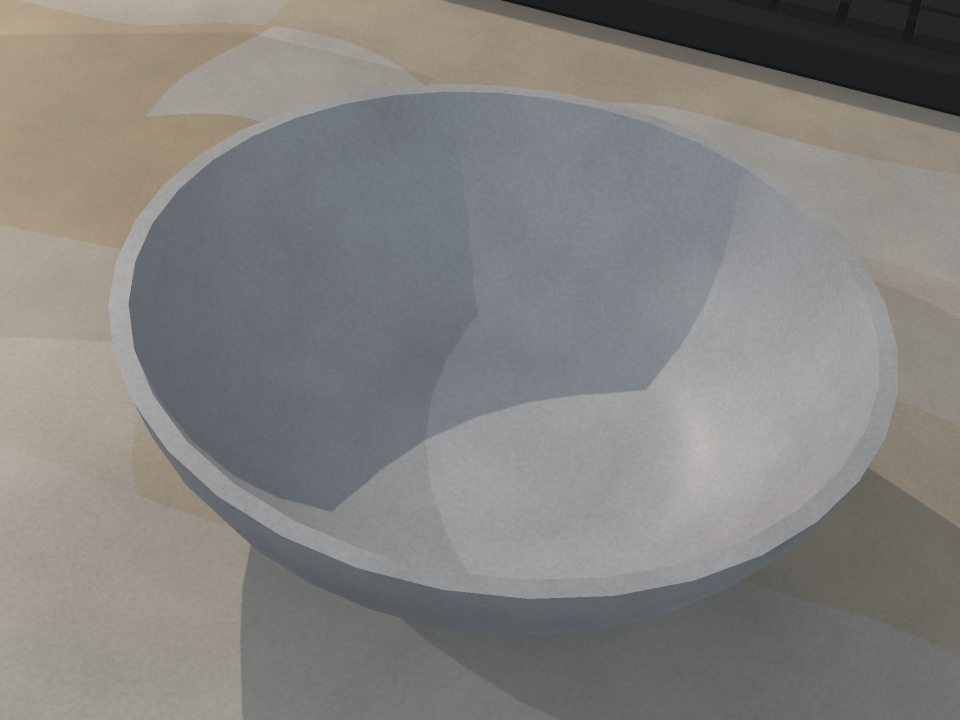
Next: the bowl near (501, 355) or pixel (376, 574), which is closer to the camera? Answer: Pixel (376, 574).
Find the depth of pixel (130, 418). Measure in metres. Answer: 0.228 meters.
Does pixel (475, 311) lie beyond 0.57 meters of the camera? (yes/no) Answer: No.
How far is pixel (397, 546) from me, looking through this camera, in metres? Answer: 0.206 meters.
